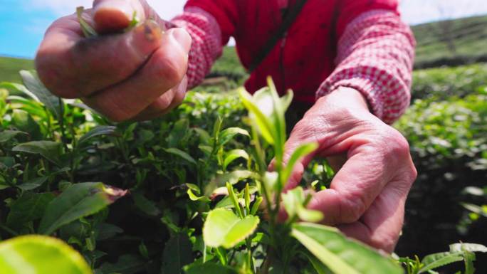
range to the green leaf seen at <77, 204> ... 29.5 centimetres
